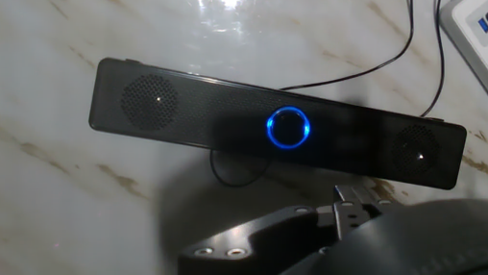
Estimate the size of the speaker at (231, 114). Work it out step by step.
True size ≈ 31.3 cm
Edges: (94, 91), (462, 155)
Apparent size = √((462 - 94)² + (155 - 91)²) = 374 px
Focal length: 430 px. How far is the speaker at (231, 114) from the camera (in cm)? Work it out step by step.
Distance from the camera = focal length · true size / apparent size = 430 · 31.3 / 374 = 36.0 cm
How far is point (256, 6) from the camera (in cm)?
40.5
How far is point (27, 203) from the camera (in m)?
0.407
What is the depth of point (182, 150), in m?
0.416
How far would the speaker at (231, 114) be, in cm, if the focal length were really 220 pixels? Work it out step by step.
Distance from the camera = focal length · true size / apparent size = 220 · 31.3 / 374 = 18.4 cm
